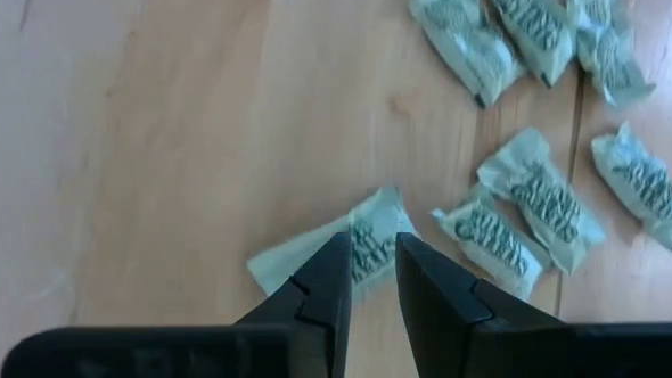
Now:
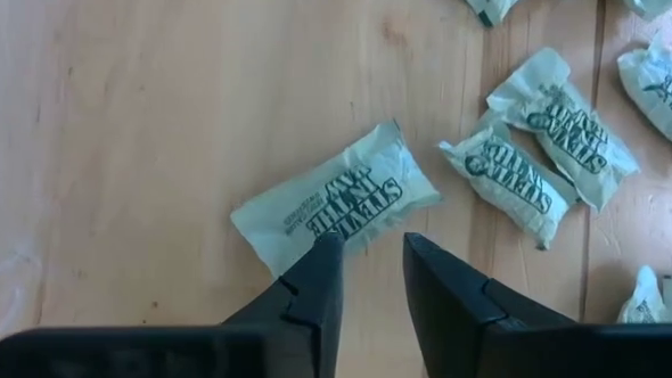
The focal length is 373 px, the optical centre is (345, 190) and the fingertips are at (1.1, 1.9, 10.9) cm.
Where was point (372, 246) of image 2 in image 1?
[370, 301]
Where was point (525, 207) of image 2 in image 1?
[505, 270]
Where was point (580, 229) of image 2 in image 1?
[553, 290]
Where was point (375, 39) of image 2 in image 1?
[383, 112]
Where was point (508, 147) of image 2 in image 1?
[493, 215]
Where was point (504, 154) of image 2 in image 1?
[489, 221]
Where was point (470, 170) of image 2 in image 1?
[460, 235]
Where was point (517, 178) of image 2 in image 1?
[499, 244]
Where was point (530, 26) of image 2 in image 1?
[518, 108]
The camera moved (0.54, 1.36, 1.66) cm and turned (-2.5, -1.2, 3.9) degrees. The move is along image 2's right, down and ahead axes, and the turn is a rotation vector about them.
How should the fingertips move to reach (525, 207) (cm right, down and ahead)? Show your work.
Same point in image 1: (505, 270)
Lens distortion: small
With the camera's turn undone = (505, 270) rotated by (2.5, 1.2, -3.9) degrees = (518, 242)
Disparity in y = 242 - 207 = 35 px
Pixels from centre = 242 - 190 = 52 px
Depth = (focal length * move down - pixels from centre * move ahead) / disparity = (373 * 1.36 - 52 * 1.66) / 35 = (507.28 - 86.32) / 35 = 420.96 / 35 = 12.0 cm
Right of the camera = (x - centre x) * depth / focal length = (525 - 345) * 12.0 / 373 = 5.8 cm
Down from the camera = (y - centre y) * depth / focal length = (207 - 190) * 12.0 / 373 = 0.5 cm
From the fingertips = (right, down, depth) - fingertips = (5.8, 0.5, 12.0) - (1.1, 1.9, 10.9) = (4.7, -1.4, 1.1) cm
Is that point where the fingertips would close? maybe
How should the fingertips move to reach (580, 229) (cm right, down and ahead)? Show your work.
Same point in image 1: (553, 290)
Lens distortion: small
With the camera's turn undone = (553, 290) rotated by (2.5, 1.2, -3.9) degrees = (567, 259)
Disparity in y = 259 - 229 = 30 px
Pixels from centre = 259 - 190 = 69 px
Depth = (focal length * move down - pixels from centre * move ahead) / disparity = (373 * 1.36 - 69 * 1.66) / 30 = (507.28 - 114.54) / 30 = 392.74 / 30 = 13.1 cm
Right of the camera = (x - centre x) * depth / focal length = (580 - 345) * 13.1 / 373 = 8.3 cm
Down from the camera = (y - centre y) * depth / focal length = (229 - 190) * 13.1 / 373 = 1.4 cm
From the fingertips = (right, down, depth) - fingertips = (8.3, 1.4, 13.1) - (1.1, 1.9, 10.9) = (7.2, -0.5, 2.2) cm
Is that point where the fingertips would close? no
